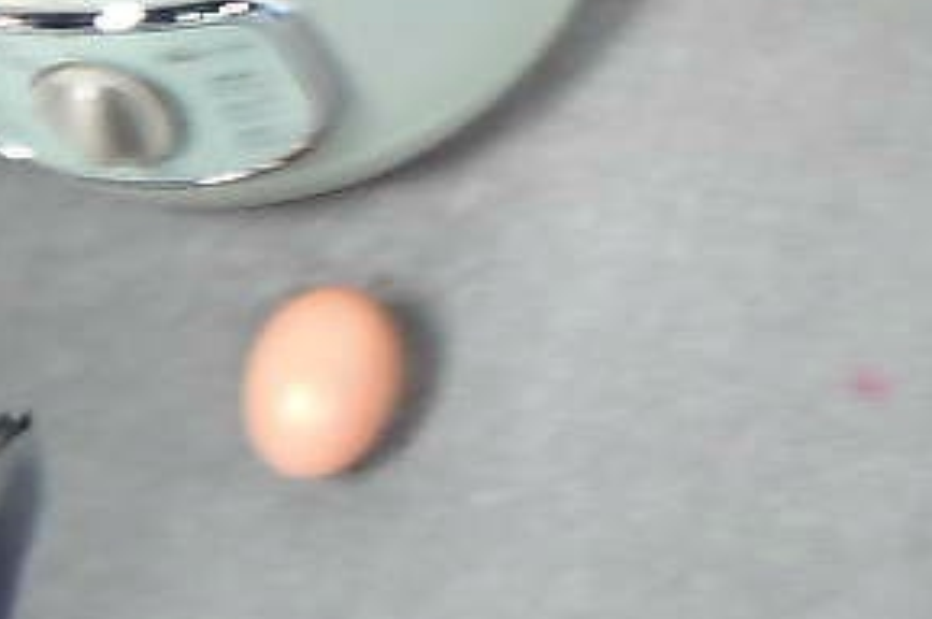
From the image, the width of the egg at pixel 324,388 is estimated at 5cm.
